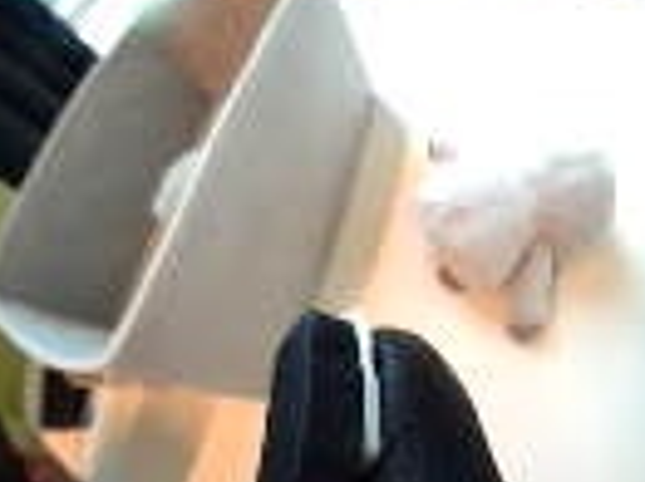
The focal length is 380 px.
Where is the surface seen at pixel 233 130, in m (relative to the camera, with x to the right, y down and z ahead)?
(-0.045, -0.059, 0.195)

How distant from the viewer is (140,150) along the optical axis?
0.40m

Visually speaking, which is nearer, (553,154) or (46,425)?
(553,154)

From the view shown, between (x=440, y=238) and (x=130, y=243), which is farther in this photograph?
(x=130, y=243)

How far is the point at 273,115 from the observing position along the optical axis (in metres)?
0.23

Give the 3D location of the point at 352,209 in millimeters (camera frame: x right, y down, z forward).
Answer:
(25, -27, 327)

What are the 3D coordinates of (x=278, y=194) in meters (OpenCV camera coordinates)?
(-0.027, -0.029, 0.238)

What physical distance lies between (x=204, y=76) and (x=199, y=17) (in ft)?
0.28

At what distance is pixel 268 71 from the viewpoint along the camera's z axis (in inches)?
8.51

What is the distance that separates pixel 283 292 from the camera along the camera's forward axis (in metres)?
0.26

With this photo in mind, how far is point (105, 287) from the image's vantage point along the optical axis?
1.196 ft

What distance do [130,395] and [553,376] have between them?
343 millimetres

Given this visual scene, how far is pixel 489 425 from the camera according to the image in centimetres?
22.2

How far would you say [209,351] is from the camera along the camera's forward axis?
19.9 cm

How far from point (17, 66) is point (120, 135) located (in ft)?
1.12

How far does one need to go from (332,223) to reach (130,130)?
0.857ft

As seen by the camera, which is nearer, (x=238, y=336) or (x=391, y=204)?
(x=238, y=336)

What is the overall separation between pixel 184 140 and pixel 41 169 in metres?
0.19

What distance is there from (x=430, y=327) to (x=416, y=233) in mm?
73

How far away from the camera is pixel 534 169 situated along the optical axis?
8.35 inches

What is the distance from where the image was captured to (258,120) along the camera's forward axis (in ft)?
0.70
